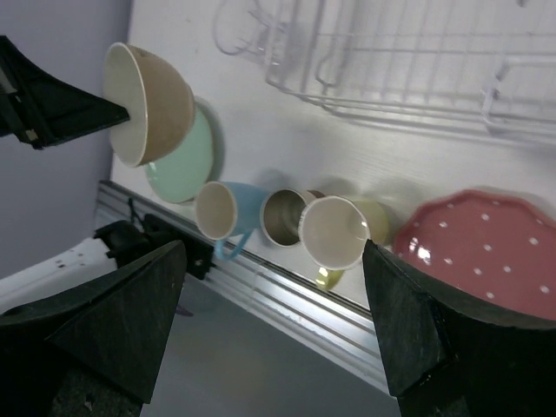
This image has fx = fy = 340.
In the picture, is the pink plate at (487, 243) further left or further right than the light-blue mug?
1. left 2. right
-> 2.
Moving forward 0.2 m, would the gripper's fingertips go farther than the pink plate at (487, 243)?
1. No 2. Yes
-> 2.
